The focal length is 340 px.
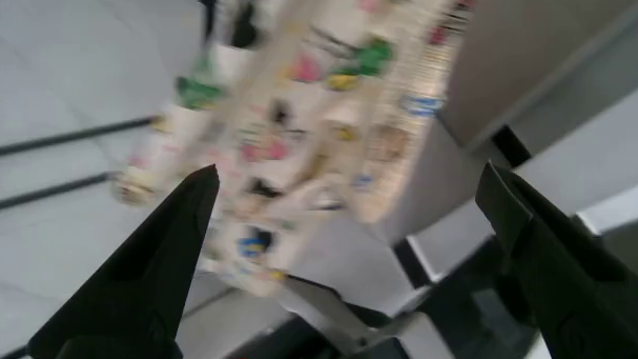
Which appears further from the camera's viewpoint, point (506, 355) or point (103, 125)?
point (103, 125)

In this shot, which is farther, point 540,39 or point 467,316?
point 540,39

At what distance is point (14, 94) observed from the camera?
90.6 centimetres

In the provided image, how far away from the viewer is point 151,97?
1.04 meters

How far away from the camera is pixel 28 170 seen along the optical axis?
823mm

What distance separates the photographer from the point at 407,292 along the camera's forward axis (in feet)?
3.31

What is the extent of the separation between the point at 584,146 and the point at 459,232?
33.9cm

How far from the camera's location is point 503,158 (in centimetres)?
145.6

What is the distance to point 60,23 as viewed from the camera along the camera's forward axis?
1.06 meters

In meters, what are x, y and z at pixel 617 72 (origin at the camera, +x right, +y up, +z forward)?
(0.947, 0.341, 1.065)

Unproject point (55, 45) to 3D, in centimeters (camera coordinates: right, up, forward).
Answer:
(-78.8, 40.0, 101.8)

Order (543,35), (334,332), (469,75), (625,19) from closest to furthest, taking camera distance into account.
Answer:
(334,332) → (625,19) → (543,35) → (469,75)

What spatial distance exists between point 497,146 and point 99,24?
1589 mm

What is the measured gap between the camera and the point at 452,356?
400 millimetres

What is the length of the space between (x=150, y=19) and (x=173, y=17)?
80 millimetres

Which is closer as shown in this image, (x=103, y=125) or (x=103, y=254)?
(x=103, y=254)

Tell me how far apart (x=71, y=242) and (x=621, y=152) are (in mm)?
1097

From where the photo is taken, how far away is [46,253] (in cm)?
75.0

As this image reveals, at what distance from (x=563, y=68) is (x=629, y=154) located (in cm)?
68.9

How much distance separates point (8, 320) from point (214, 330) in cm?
46.3

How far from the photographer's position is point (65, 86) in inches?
37.93

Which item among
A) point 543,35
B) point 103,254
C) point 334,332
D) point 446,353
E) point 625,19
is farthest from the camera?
point 543,35

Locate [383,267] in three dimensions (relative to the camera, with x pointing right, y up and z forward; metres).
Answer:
(0.193, -0.266, 1.016)
